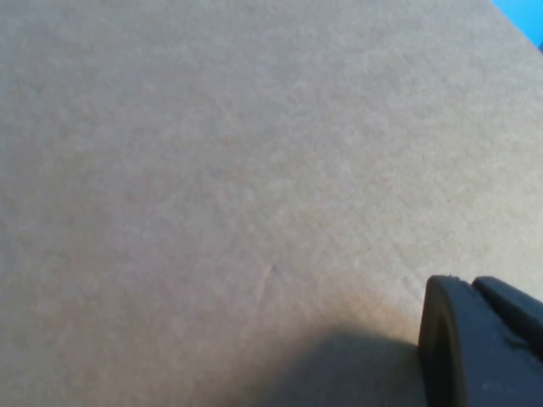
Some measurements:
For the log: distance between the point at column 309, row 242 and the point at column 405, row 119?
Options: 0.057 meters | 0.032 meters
0.057 meters
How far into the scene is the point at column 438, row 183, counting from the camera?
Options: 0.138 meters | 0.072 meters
0.138 meters
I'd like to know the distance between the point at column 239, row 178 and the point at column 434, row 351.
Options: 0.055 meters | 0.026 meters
0.055 meters
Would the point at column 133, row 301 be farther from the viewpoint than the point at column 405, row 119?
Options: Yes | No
No
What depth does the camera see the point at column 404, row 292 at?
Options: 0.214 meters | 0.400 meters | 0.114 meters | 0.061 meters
0.114 meters
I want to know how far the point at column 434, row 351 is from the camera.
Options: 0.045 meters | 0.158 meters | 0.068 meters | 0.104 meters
0.104 meters
